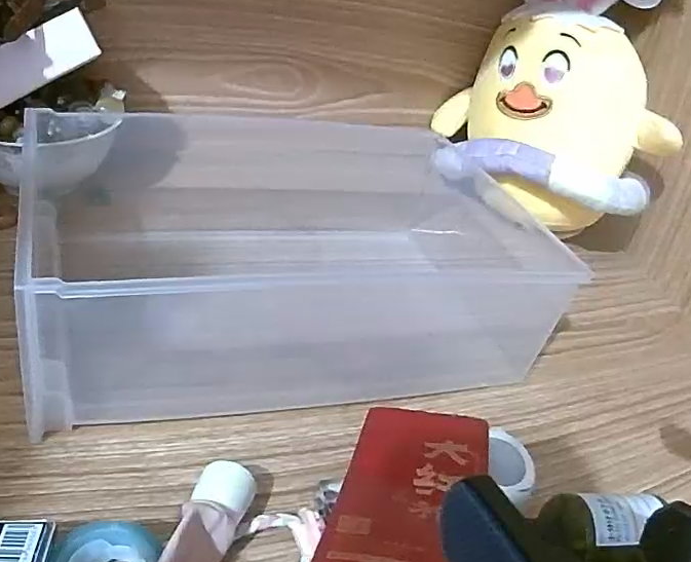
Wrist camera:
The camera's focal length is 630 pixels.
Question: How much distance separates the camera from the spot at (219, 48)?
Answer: 439 mm.

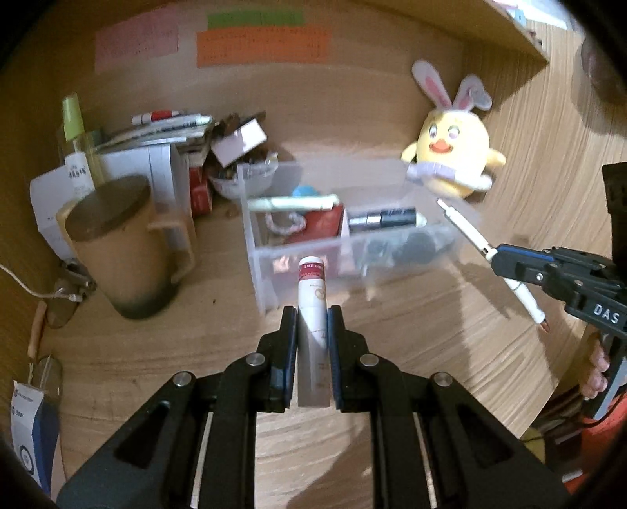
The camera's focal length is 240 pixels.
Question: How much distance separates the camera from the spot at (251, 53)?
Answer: 257 mm.

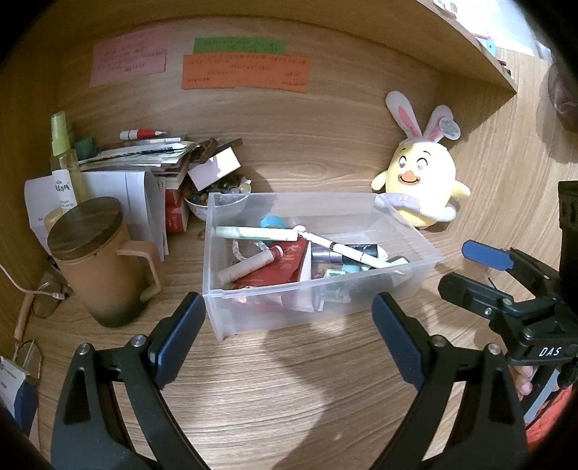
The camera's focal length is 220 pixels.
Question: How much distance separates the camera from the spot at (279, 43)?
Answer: 260 mm.

